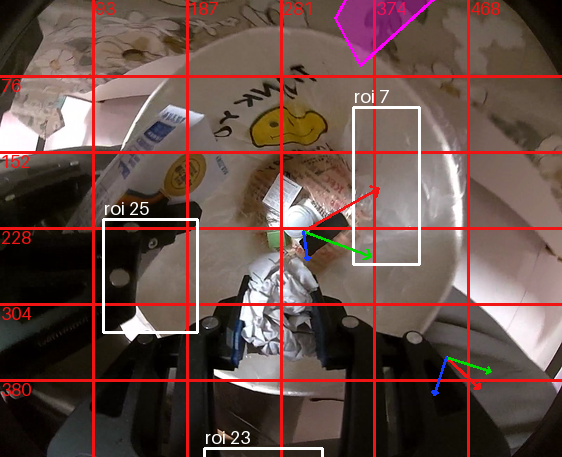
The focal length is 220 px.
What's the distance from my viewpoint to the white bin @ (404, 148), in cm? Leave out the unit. 11.2
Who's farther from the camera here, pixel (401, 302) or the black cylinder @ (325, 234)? black cylinder @ (325, 234)
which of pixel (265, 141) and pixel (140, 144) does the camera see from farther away pixel (265, 141)
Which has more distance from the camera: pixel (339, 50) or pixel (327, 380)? pixel (327, 380)
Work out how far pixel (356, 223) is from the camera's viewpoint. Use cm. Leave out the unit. 33.4
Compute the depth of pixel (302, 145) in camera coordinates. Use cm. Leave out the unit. 28.9
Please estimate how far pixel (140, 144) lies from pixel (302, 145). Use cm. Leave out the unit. 24.1
